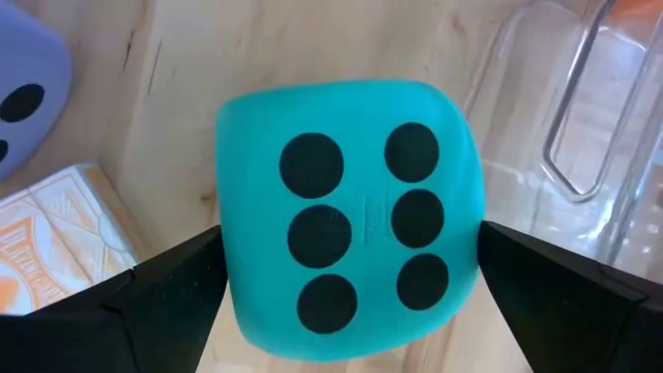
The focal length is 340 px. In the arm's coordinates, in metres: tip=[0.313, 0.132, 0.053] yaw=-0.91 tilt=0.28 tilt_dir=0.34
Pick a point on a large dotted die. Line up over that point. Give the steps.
Large dotted die: at (350, 190)
Going straight down, the gripper lands at: (362, 242)
Gap right in the image ≈ -0.007 m
Gap up in the image ≈ 0.019 m
Image right, in the arm's axes = (cos(yaw), sin(yaw)) = (cos(-0.91), sin(-0.91)) = (0.614, -0.790)
Image up, in the arm's axes = (-sin(yaw), cos(yaw)) = (0.790, 0.614)
Move = gap right × image right + gap up × image up = -0.007 × (0.614, -0.790) + 0.019 × (0.790, 0.614) = (0.011, 0.017) m
New position = tip + move = (0.313, 0.132) + (0.011, 0.017) = (0.324, 0.149) m
Distance to move = √(0.011² + 0.017²) = 0.02025 m
Lined up already (within 0.02 m)? 0.02025 ≥ 0.02, so no
